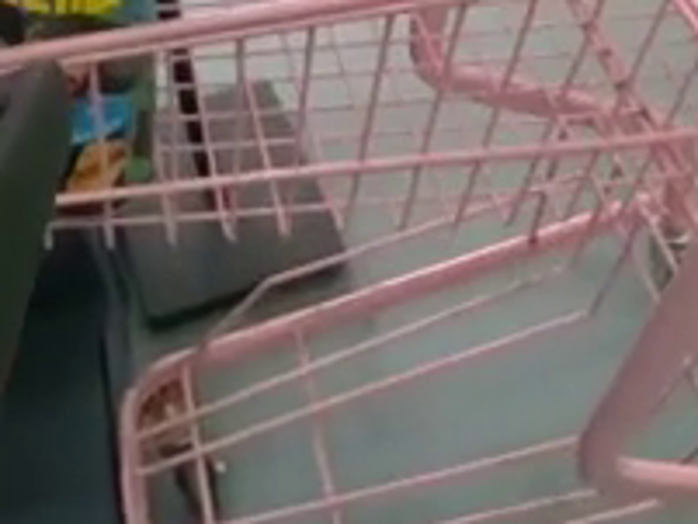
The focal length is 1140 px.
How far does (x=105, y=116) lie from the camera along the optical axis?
0.454m

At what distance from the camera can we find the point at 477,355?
3.661ft

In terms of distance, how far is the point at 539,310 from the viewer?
1.166 metres

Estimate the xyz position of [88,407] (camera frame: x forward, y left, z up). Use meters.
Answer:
(1.012, 0.224, -0.123)

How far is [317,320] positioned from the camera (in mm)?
1118

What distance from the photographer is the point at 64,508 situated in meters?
0.968

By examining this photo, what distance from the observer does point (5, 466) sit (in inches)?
38.69

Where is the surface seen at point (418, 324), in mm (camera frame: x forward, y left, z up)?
(1139, -68, -60)

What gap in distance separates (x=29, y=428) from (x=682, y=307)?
0.636 m

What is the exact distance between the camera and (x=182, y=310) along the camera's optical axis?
3.871ft

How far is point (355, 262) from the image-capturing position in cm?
119.9

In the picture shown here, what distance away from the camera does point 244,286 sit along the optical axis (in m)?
1.186

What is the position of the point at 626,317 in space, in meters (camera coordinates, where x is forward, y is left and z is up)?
(1.154, -0.281, -0.055)
